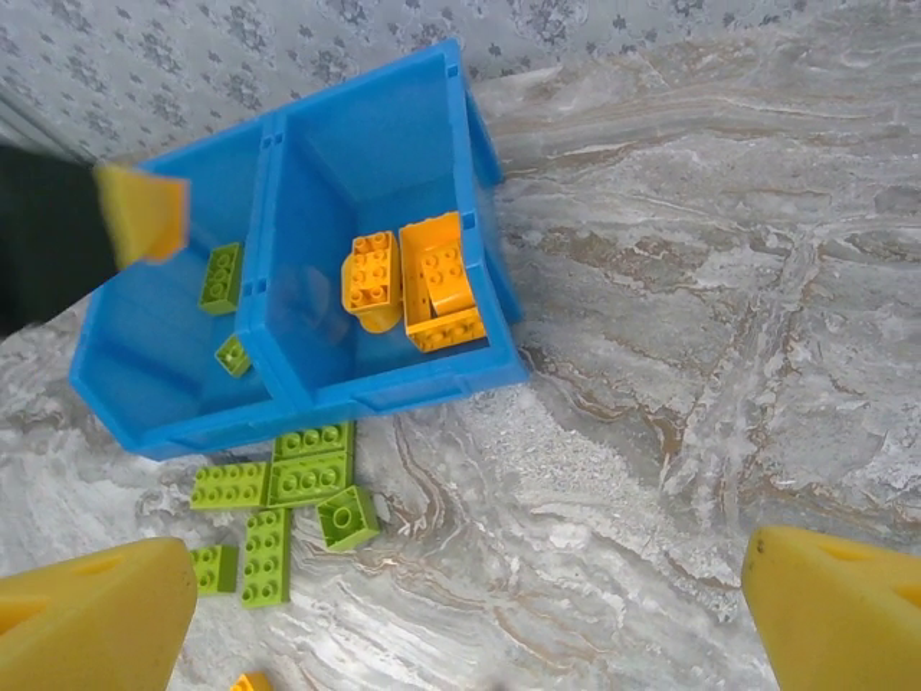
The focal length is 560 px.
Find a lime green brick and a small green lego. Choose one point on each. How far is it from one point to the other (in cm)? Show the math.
Lime green brick: at (238, 485), depth ≈ 41.3 cm
Small green lego: at (347, 514), depth ≈ 37.7 cm
Difference across the image ≈ 8.9 cm
Depth difference = 41.3 − 37.7 = 3.6 cm
Total distance = √(difference across the image² + depth difference²) = √(8.9² + 3.6²) = 9.6 cm
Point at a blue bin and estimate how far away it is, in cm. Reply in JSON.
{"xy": [389, 150], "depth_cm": 47.0}
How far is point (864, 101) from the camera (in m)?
0.394
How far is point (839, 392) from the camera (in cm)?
32.0
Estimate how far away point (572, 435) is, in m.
0.363
